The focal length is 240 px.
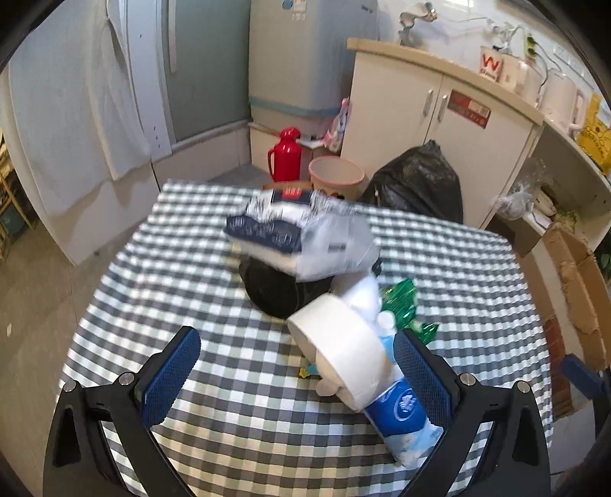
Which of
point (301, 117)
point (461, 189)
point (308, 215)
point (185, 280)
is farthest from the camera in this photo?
point (301, 117)

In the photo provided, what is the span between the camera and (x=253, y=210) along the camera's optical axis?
7.96 inches

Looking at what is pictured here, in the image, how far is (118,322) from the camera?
0.607 feet

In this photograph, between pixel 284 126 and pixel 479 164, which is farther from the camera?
pixel 284 126

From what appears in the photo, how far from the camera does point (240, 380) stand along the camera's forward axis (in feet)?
0.55

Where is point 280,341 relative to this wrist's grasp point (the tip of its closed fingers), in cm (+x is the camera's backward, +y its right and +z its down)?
(-6.1, -1.3, 3.2)

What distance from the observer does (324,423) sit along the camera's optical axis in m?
0.15

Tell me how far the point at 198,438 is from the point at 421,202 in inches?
31.97

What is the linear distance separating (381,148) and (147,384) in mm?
992

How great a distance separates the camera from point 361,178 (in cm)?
88.8

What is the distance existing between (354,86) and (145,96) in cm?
87.9

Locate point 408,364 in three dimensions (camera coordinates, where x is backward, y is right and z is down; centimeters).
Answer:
(-9.1, 5.1, 4.6)

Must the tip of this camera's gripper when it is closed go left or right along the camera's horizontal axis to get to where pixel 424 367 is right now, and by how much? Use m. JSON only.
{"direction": "right", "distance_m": 0.051}

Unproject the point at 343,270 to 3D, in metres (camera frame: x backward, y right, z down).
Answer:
(-0.154, 0.031, 0.005)

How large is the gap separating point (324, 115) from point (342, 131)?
0.357ft

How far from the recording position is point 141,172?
0.87 metres

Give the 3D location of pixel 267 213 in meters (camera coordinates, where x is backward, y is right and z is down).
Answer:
(-0.184, -0.023, -0.039)

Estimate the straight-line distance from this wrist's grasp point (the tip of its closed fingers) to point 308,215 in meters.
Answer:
0.07

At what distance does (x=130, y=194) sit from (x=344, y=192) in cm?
98.3

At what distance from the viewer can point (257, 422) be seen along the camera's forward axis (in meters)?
0.15

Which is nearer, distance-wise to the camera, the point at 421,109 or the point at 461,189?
the point at 421,109

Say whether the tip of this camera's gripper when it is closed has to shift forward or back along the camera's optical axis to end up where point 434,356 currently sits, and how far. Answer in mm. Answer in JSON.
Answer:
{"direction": "back", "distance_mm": 51}

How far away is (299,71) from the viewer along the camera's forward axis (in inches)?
28.67

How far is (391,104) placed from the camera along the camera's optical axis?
67.3cm

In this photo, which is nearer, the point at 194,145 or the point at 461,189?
the point at 461,189

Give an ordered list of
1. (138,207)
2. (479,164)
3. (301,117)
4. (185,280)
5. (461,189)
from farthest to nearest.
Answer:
(138,207), (301,117), (461,189), (479,164), (185,280)

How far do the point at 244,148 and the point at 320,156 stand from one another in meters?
0.52
